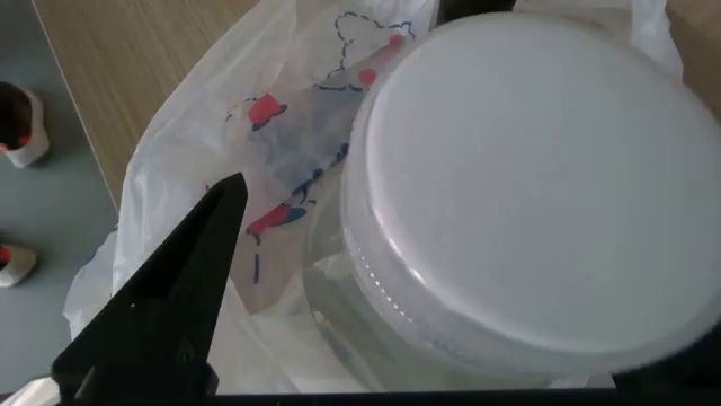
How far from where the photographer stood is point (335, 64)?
0.262m

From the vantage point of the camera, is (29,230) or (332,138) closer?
(332,138)

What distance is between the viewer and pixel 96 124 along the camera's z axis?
0.242 metres

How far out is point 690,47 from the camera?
275 mm

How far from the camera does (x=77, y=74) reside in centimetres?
25.6

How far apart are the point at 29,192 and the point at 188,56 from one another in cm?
91.1

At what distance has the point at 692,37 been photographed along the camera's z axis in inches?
10.73

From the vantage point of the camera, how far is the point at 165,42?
0.886 feet

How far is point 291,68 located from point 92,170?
882 millimetres

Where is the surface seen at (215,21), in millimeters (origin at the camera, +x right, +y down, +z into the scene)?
(-110, -137, 280)

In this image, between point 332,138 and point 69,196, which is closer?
point 332,138

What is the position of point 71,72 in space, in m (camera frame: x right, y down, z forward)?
(-0.203, -0.091, 0.256)

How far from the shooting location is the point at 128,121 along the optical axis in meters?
0.244

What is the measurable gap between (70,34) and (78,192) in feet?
2.517

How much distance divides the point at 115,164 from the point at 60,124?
94.7cm

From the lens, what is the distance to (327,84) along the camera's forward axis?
0.851 feet

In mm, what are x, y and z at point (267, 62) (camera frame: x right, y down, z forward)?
(-62, -94, 248)

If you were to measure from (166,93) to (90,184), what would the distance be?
0.810m

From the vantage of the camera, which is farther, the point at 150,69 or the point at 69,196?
the point at 69,196

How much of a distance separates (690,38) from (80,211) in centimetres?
108.8

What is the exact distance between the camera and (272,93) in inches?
9.88
